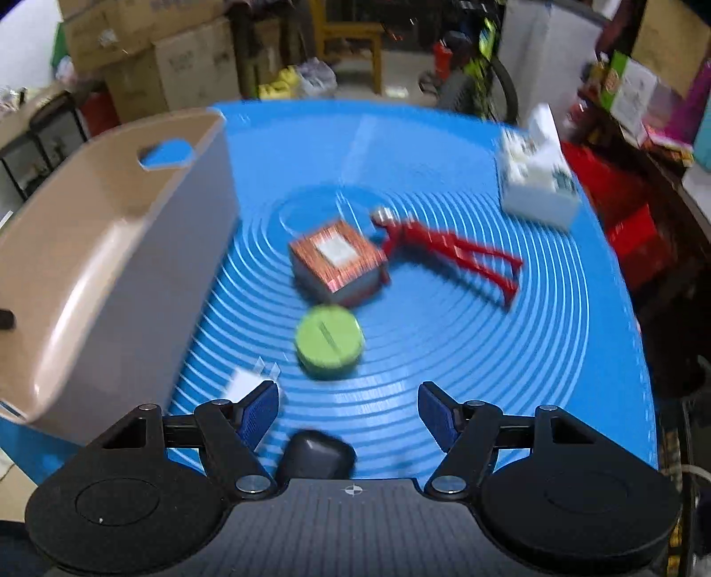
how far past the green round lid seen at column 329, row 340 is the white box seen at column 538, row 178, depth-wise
7 cm farther.

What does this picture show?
A black gripper faces a table with a blue covering marked with white curved lines, holding a large open box, a tissue box and several small items, in a cluttered room.

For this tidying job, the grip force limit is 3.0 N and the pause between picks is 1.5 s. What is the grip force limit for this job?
3.0 N

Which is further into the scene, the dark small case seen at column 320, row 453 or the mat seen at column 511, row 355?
It would be the mat.

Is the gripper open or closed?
Open

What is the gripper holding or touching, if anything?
It isn't holding anything

